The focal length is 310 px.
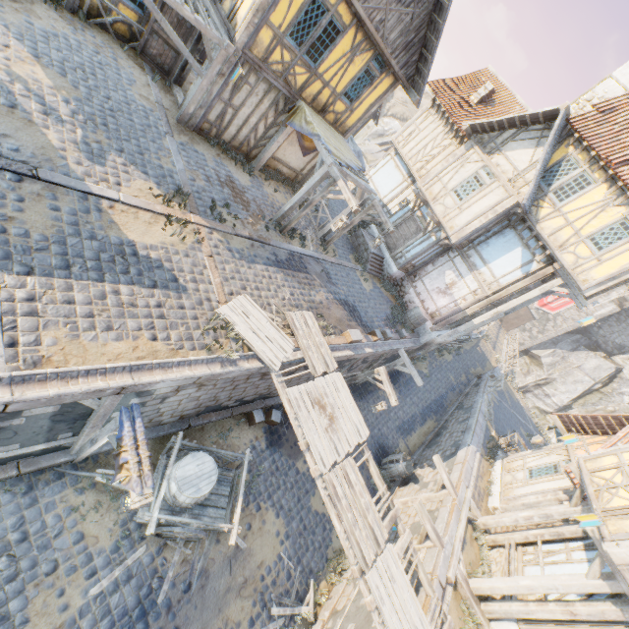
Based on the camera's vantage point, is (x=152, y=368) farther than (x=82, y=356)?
Yes

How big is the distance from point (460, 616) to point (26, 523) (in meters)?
10.4

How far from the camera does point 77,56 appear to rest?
27.8 feet

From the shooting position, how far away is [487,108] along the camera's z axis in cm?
1680

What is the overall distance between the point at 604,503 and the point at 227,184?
14003 millimetres

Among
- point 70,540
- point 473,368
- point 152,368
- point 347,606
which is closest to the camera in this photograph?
point 152,368

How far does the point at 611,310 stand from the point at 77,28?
52787 millimetres

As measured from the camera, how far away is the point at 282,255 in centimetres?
1105

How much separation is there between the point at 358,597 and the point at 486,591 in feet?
11.7

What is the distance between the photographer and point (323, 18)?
925cm

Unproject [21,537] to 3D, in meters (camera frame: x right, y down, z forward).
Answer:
(-5.43, 4.12, 5.82)

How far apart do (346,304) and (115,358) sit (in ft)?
29.0

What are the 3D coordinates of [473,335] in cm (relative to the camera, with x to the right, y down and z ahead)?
(1394, 186, 2762)

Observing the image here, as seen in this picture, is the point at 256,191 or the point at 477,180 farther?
the point at 477,180

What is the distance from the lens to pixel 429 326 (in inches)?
653

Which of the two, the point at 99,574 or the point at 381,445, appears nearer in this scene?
the point at 99,574

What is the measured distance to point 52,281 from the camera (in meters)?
5.26

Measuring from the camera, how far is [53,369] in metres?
4.61

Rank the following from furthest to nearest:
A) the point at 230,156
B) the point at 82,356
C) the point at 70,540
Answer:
the point at 230,156, the point at 70,540, the point at 82,356

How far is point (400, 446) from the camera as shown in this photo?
16.3m

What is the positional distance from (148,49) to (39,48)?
13.0 feet

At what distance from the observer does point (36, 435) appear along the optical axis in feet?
18.4

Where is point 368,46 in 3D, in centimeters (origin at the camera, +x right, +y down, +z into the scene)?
(178, -891, 1046)
